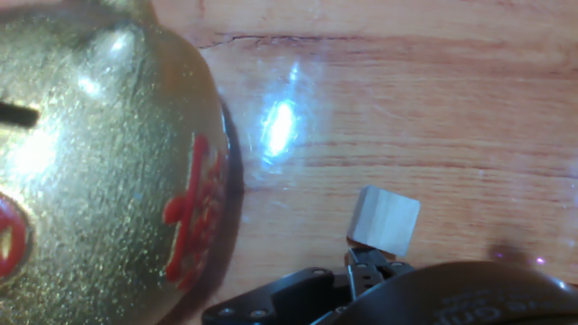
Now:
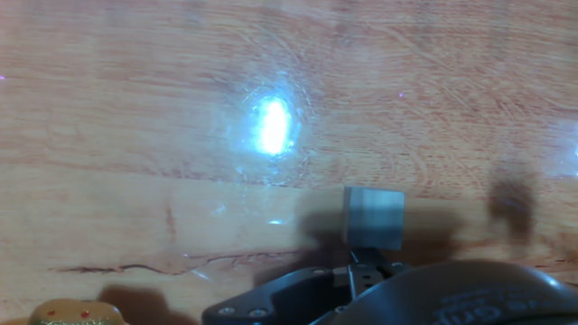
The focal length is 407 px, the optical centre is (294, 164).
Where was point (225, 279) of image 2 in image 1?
[248, 57]
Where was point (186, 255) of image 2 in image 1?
[213, 31]
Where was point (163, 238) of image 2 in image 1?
[193, 13]
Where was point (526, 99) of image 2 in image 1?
out of view
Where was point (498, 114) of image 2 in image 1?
out of view
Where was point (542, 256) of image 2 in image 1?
[556, 64]
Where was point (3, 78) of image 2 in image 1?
out of view
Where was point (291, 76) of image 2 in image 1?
out of view
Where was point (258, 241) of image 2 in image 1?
[283, 25]
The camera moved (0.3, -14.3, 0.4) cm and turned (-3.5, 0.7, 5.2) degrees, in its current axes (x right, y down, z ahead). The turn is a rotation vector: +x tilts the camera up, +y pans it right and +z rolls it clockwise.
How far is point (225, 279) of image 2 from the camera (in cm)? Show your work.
Same point in image 1: (248, 57)
Lens distortion: small
Without the rotation = (248, 57) rotated by (3.5, -0.7, -5.2) degrees = (231, 35)
Shift in y = 35 - 279 = -244 px
Pixels from centre = 35 - 164 = -129 px
Depth = (focal length * move down - pixels from centre * move ahead) / shift = (407 * (-14.3) - (-129) * 0.4) / (-244) = (-5820.1 - (-51.6)) / (-244) = -5768.5 / (-244) = 23.6 cm
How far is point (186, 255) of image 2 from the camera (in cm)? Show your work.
Same point in image 1: (213, 31)
Lens distortion: small
Without the rotation = (213, 31) rotated by (3.5, -0.7, -5.2) degrees = (193, 11)
Shift in y = 11 - 255 = -244 px
Pixels from centre = 11 - 164 = -153 px
Depth = (focal length * move down - pixels from centre * move ahead) / shift = (407 * (-14.3) - (-153) * 0.4) / (-244) = (-5820.1 - (-61.2)) / (-244) = -5758.9 / (-244) = 23.6 cm
